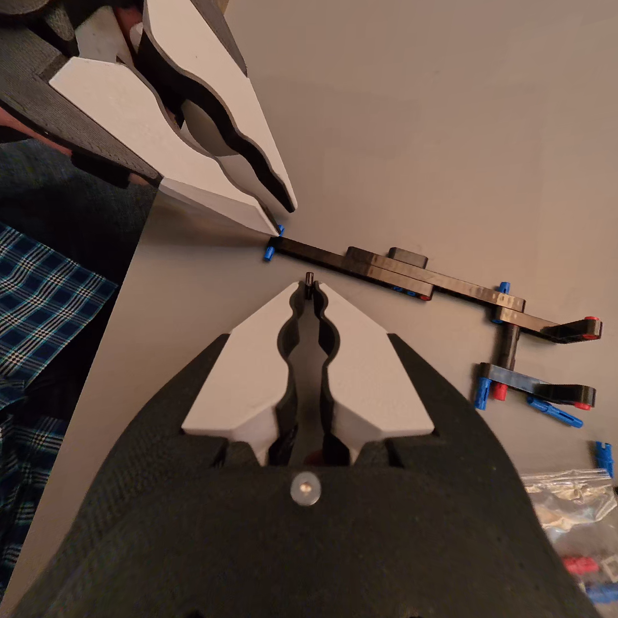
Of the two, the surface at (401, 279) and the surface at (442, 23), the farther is the surface at (442, 23).
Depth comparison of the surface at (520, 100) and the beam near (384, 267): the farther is the surface at (520, 100).
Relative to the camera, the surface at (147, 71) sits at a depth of 11.7 cm.
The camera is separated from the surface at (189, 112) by 14.3 cm.
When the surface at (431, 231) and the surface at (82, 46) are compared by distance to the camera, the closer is the surface at (82, 46).
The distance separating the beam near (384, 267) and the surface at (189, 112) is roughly 13.9 cm.
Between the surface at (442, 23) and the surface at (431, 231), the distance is 19.1 cm.
